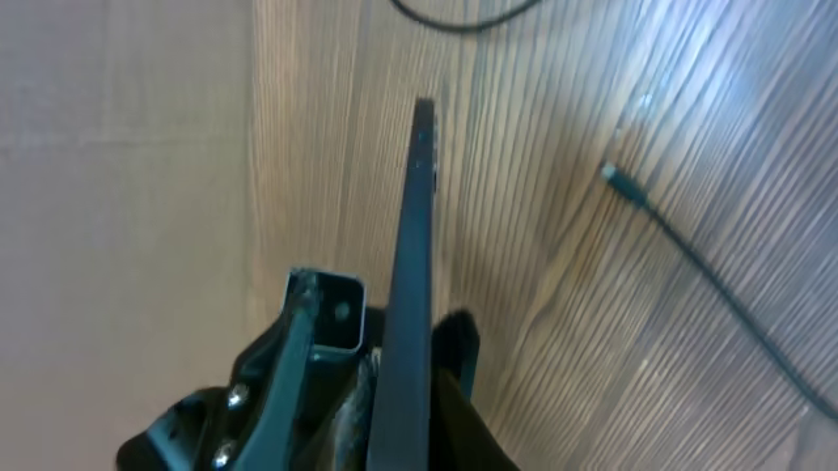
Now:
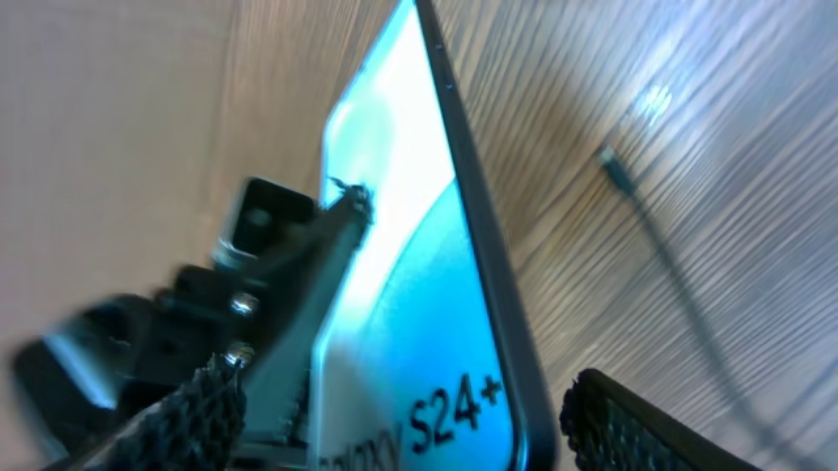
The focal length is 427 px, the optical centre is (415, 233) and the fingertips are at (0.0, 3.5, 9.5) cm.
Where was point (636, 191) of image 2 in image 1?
[647, 198]
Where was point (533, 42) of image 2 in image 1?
[514, 79]
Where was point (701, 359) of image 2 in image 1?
[761, 358]
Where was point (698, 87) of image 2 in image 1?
[680, 87]
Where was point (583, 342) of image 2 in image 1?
[633, 359]
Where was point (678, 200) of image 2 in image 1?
[692, 199]
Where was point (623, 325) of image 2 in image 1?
[671, 334]
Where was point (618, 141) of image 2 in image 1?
[617, 155]
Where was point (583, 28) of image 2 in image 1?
[556, 57]
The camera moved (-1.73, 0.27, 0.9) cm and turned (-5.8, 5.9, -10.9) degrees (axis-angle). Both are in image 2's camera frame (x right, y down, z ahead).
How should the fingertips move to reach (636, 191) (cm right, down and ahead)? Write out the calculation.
Match in image 1: (647, 198)
Lens distortion: small
With the camera's turn undone = (647, 198) rotated by (5.8, -5.9, 10.9) degrees = (601, 196)
Shift in x = 601 - 636 = -35 px
Pixels from centre = 601 - 415 = 186 px
Depth = (focal length × move right - pixels from centre × move ahead) / shift = (427 × (-1.73) - 186 × 0.9) / (-35) = (-738.71 - 167.4) / (-35) = -906.11 / (-35) = 25.9 cm
Right of the camera = (x - centre x) × depth / focal length = (636 - 415) × 25.9 / 427 = 13.4 cm
Down from the camera = (y - centre y) × depth / focal length = (191 - 233) × 25.9 / 427 = -2.5 cm
Offset = (right, down, depth) - fingertips = (13.4, -2.5, 25.9) - (0.0, 3.5, 9.5) = (13.4, -6.0, 16.4) cm
Is that point where the fingertips would close? no
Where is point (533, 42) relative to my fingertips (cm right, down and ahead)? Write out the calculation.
Match in image 1: (514, 79)
Lens distortion: small
With the camera's turn undone = (514, 79) rotated by (5.8, -5.9, 10.9) degrees = (504, 51)
Shift in x = 504 - 533 = -29 px
Pixels from centre = 504 - 415 = 89 px
Depth = (focal length × move right - pixels from centre × move ahead) / shift = (427 × (-1.73) - 89 × 0.9) / (-29) = (-738.71 - 80.1) / (-29) = -818.81 / (-29) = 28.2 cm
Right of the camera ≈ 7.9 cm
Down from the camera ≈ -12.8 cm
Offset = (right, down, depth) - fingertips = (7.9, -12.8, 28.2) - (0.0, 3.5, 9.5) = (7.9, -16.3, 18.7) cm
Is that point where the fingertips would close? no
